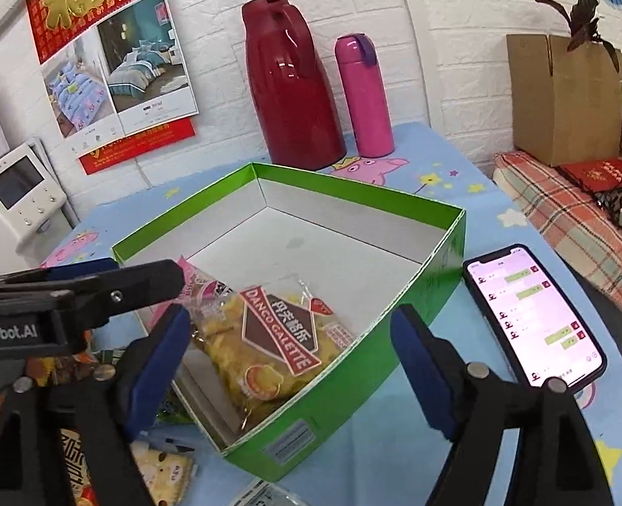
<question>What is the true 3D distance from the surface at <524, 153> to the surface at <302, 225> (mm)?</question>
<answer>approx. 518 millimeters</answer>
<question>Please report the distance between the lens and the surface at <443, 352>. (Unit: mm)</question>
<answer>approx. 85 millimeters</answer>
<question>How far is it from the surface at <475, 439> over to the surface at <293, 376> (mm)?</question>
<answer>approx. 116 millimeters</answer>
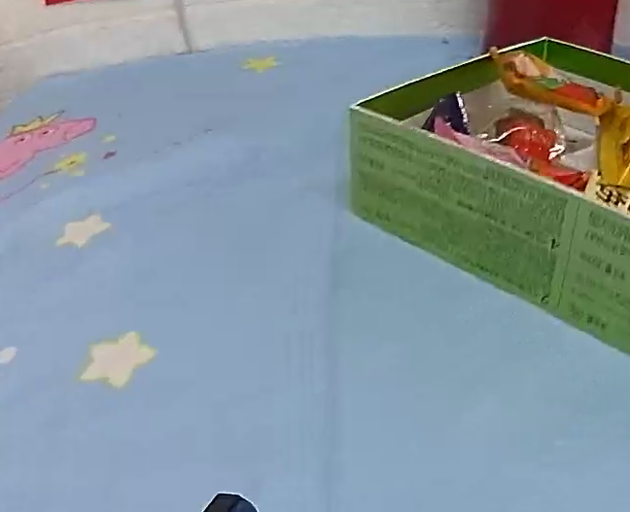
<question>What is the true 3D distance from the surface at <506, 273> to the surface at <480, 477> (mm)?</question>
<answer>approx. 111 millimeters</answer>
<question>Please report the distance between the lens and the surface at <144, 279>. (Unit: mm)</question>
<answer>approx. 328 millimeters</answer>
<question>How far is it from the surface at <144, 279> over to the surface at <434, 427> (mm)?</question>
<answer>approx. 184 millimeters</answer>
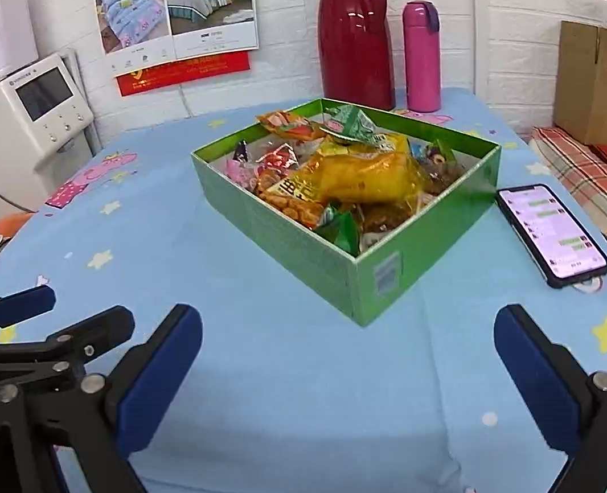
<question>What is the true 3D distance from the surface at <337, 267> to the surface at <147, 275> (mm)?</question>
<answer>approx. 221 millimeters</answer>
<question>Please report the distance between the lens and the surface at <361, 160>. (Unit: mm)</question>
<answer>approx. 278 millimeters</answer>
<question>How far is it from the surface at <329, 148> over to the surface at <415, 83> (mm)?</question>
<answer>approx. 314 millimeters</answer>
